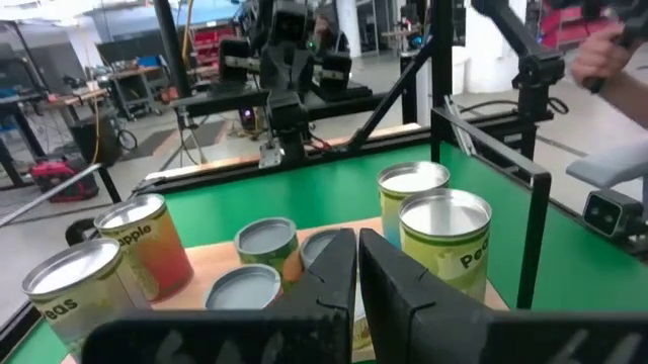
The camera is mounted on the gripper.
Between the spot at pixel <351, 108> and the spot at pixel <405, 262>, the lens is nearest to the spot at pixel <405, 262>.
In the real scene, the spot at pixel <41, 150> and the spot at pixel <351, 108> are separated by 437.7 centimeters, point to point.
The z-distance from the camera to the spot at pixel <163, 174> is 85.7 centimeters.
Checking the spot at pixel <309, 147> against the spot at pixel <183, 123>, the farther from the camera turns out to be the spot at pixel <183, 123>.
From the look of it, the spot at pixel <41, 150> is 381.7 centimeters from the camera.
The actual distance between the spot at pixel <493, 81> and the spot at pixel <309, 147> is close to 404.7 centimeters.
